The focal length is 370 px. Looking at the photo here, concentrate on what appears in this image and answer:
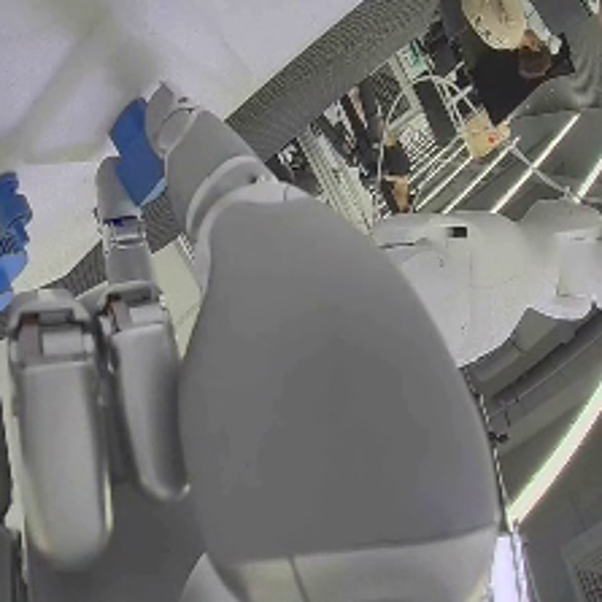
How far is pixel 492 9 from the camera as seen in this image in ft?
4.828

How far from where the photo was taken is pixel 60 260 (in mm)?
248

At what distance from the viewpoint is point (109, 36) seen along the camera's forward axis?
3.32 inches

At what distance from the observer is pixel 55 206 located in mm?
155

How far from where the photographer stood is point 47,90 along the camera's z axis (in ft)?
0.272

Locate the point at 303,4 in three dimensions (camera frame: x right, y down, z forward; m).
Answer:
(0.006, -0.111, 0.150)

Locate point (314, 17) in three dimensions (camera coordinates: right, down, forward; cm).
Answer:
(1.3, -12.2, 17.5)

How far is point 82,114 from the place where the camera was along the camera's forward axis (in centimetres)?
10.8

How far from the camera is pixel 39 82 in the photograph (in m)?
0.077

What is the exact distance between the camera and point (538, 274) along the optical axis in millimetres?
341

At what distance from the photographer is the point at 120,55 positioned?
0.315 feet
